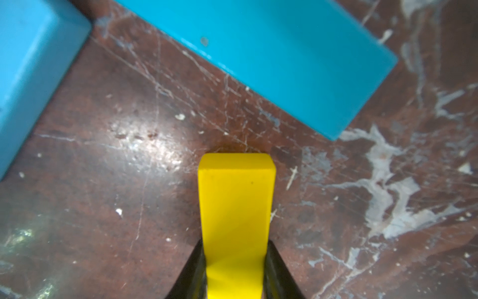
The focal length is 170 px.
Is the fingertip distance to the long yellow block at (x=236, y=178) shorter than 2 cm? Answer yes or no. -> No
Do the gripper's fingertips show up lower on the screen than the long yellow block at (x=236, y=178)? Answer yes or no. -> Yes
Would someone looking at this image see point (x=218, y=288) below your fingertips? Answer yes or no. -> Yes
